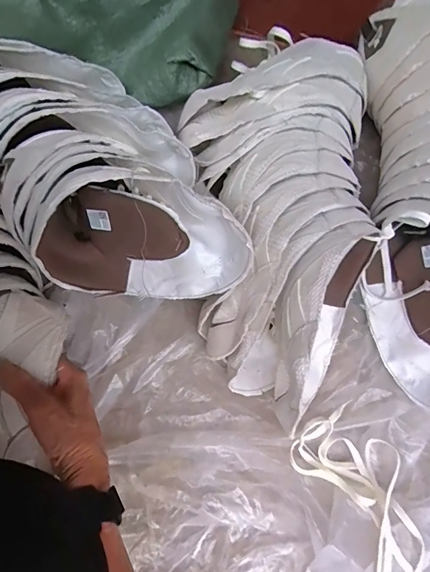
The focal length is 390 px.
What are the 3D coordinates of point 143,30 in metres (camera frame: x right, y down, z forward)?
(-0.100, -0.357, 0.539)

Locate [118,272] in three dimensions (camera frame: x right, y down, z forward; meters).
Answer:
(-0.120, -0.016, 0.482)

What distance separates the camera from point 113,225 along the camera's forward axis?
17.63 inches

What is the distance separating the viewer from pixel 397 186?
449 millimetres

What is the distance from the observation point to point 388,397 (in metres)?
0.463

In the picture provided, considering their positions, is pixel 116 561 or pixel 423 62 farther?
pixel 423 62

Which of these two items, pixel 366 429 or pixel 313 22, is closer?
pixel 366 429

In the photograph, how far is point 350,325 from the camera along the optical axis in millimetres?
498

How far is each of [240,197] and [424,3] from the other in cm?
31.0

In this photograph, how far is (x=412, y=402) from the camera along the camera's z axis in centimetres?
46.3

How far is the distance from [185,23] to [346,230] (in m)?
0.364

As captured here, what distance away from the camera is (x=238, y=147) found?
442 millimetres

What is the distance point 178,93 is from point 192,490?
1.705 feet

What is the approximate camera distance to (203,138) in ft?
1.514

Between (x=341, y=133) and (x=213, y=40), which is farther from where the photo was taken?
(x=213, y=40)

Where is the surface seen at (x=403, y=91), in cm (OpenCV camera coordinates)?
(22.4, -23.2, 46.0)

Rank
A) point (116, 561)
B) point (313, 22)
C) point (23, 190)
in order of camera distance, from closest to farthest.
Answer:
point (116, 561), point (23, 190), point (313, 22)

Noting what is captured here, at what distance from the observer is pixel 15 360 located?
0.365 m

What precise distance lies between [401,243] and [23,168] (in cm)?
45.2

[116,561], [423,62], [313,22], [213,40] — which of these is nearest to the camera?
[116,561]

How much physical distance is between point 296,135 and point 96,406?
0.397 meters

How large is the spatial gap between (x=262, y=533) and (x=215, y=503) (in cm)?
6.5

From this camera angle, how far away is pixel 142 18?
0.527 m
